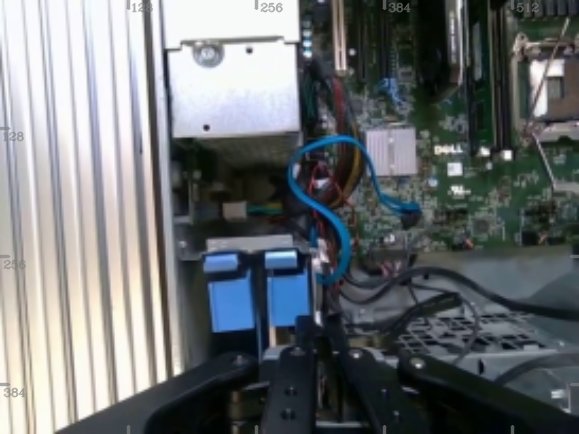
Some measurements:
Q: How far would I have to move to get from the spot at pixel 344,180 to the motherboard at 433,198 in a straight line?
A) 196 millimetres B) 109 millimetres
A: B
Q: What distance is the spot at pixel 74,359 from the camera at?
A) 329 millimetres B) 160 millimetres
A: A
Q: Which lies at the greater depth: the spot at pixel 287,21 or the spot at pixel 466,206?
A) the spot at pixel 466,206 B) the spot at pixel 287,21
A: A
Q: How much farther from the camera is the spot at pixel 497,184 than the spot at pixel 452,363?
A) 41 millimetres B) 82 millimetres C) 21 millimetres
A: B
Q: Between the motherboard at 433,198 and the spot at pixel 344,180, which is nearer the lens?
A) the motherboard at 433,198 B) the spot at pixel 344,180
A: B
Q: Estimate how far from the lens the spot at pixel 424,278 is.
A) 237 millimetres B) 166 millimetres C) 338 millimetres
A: C
